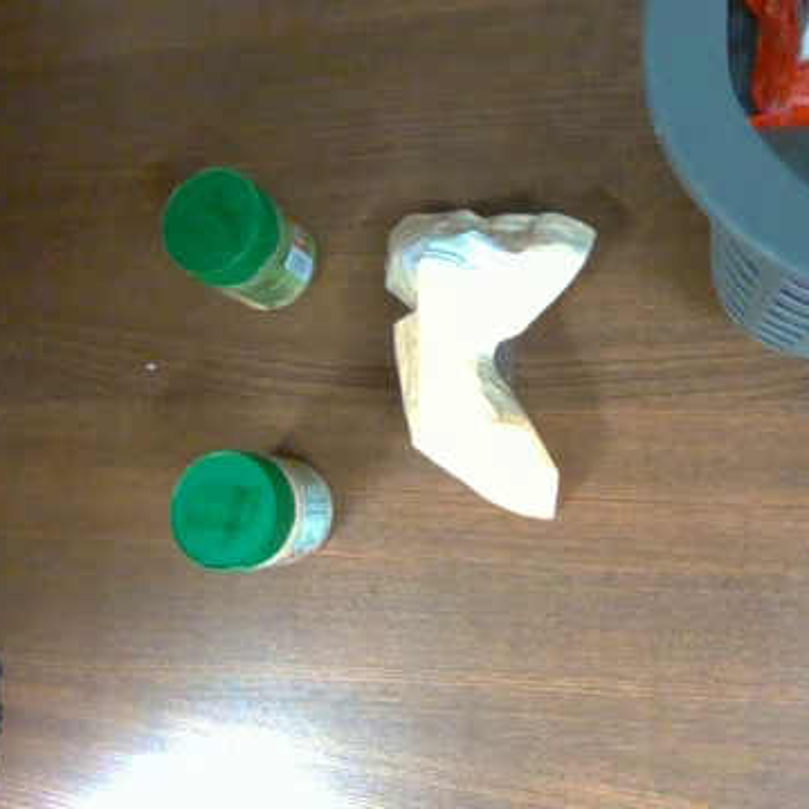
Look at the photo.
To push the green-lidded jar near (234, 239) out of the shot without it ever being centred, should the camera turn left or right?
Answer:
Right
Of left or right, which half of the picture lacks the green-lidded jar?
Answer:
Right
